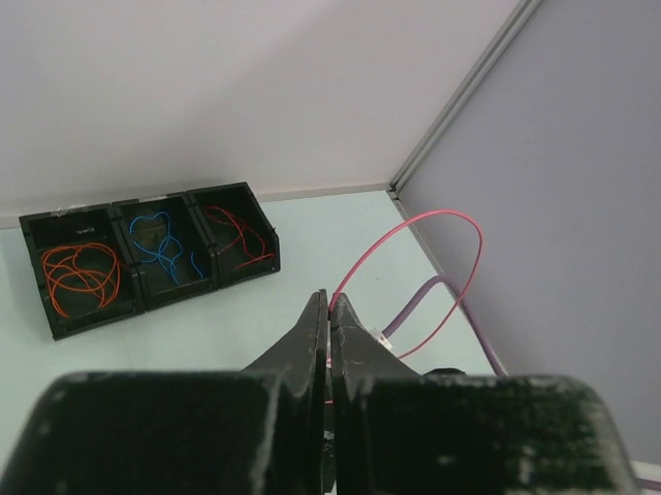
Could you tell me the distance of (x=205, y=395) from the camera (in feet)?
0.11

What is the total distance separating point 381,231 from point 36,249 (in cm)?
68.2

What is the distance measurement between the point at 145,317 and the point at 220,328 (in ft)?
0.39

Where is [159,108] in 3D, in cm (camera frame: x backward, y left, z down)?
(-61.3, 26.7, -21.7)

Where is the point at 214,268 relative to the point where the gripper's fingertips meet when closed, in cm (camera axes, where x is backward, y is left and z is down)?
(-52.4, 19.8, 1.2)

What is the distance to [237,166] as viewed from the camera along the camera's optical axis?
2.634 ft

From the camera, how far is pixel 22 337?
55.7 centimetres

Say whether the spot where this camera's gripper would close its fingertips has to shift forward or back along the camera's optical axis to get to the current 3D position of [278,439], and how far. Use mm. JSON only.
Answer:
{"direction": "back", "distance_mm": 109}

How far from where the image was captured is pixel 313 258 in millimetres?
847

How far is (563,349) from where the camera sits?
0.83 meters

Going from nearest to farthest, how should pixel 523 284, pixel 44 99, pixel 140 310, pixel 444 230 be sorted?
pixel 44 99, pixel 140 310, pixel 523 284, pixel 444 230

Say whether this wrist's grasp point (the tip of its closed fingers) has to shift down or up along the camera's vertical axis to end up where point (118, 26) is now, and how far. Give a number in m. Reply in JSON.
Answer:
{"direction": "up", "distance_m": 0.295}

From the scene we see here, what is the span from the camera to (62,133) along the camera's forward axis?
576 millimetres

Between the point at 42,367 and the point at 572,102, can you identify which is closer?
the point at 42,367

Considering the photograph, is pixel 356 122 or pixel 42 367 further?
pixel 356 122

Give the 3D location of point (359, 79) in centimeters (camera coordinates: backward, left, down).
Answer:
(-75.4, -4.8, -32.1)

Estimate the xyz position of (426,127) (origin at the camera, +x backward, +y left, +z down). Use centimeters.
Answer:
(-98.8, -22.6, -30.4)

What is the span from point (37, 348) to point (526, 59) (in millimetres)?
981

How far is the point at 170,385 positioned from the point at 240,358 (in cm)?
66.6

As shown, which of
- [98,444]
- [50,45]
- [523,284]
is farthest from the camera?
[523,284]

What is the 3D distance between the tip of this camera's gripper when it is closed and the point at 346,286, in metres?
0.69

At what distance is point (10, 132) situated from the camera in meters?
0.54

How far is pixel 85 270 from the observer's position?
0.64m

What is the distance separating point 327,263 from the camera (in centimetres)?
85.5

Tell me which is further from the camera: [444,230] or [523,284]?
[444,230]

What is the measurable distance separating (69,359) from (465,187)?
850mm
